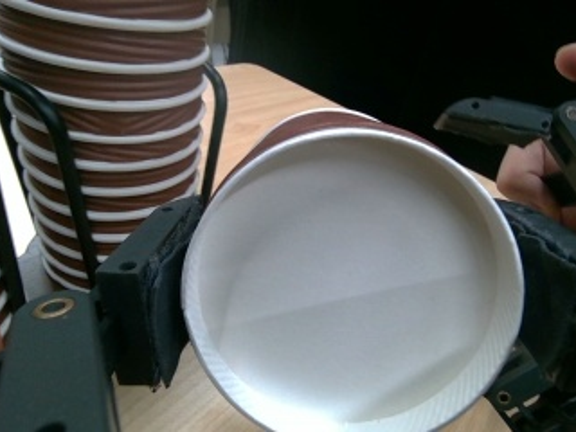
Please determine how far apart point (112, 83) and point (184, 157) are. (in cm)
5.0 cm
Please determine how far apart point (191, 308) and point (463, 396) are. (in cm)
5.9 cm
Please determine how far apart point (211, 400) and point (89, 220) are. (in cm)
10.7 cm
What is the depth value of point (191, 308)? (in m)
0.082 m
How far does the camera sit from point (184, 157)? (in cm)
19.6 cm
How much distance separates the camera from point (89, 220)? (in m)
0.186 m
